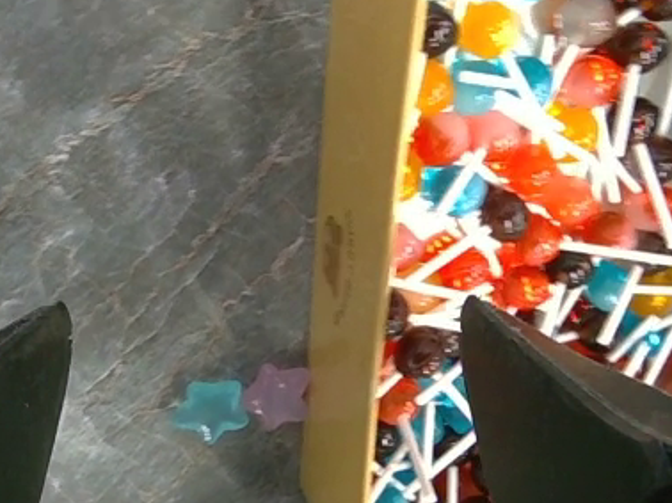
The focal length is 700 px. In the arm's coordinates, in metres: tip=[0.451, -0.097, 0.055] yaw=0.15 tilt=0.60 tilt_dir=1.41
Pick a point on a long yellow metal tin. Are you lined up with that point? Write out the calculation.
Long yellow metal tin: pixel (336, 249)
Spot straight below the gripper: (233, 253)
Gap right in the picture ≈ 0.023 m
Gap up in the picture ≈ 0.006 m
Picture right, in the arm's axes = (cos(yaw), sin(yaw)) = (cos(0.15), sin(0.15)) = (0.989, 0.149)
Picture up, in the arm's axes = (-sin(yaw), cos(yaw)) = (-0.149, 0.989)
Move = gap right × picture right + gap up × picture up = 0.023 × (0.989, 0.149) + 0.006 × (-0.149, 0.989) = (0.022, 0.009) m
New position = tip + move = (0.451, -0.097) + (0.022, 0.009) = (0.473, -0.088) m
Distance to move = √(0.022² + 0.009²) = 0.024 m
Lined up (within 0.02 m)? 0.024 ≥ 0.02, so no
